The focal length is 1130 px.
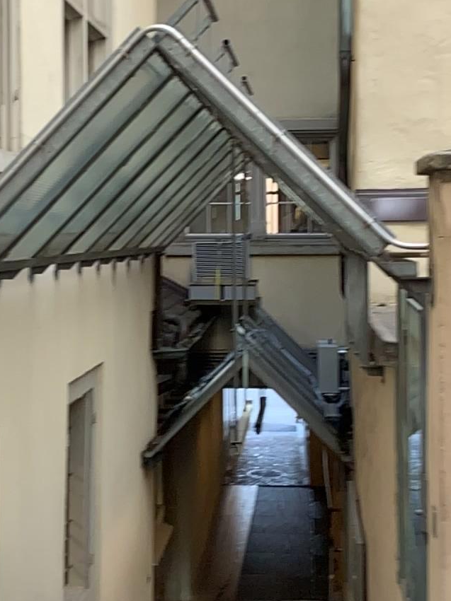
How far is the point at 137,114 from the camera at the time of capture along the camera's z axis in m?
4.37

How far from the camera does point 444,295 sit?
3.44 m

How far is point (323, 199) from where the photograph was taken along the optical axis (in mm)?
3960

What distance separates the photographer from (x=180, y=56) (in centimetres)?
383

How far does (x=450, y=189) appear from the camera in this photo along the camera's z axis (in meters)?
3.43

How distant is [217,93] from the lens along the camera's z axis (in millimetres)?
3800

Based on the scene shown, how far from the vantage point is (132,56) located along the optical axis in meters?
3.90
